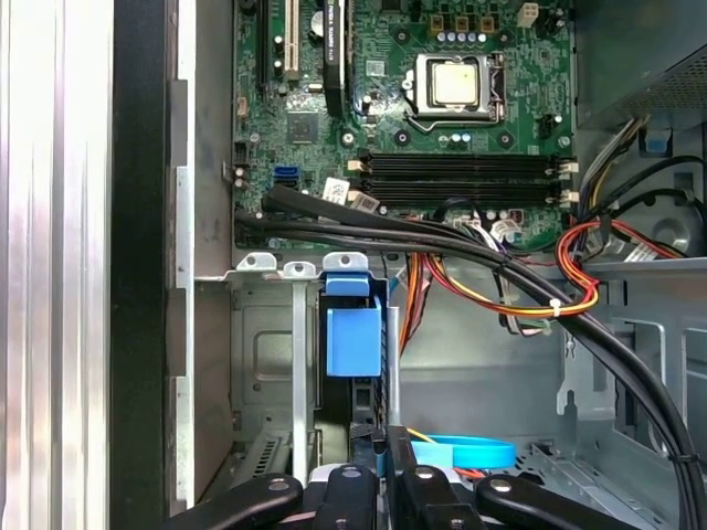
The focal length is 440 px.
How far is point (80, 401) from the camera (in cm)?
31.7
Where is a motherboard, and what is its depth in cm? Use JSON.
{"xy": [387, 107], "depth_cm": 31.3}
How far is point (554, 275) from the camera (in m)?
0.30
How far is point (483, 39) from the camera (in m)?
0.31
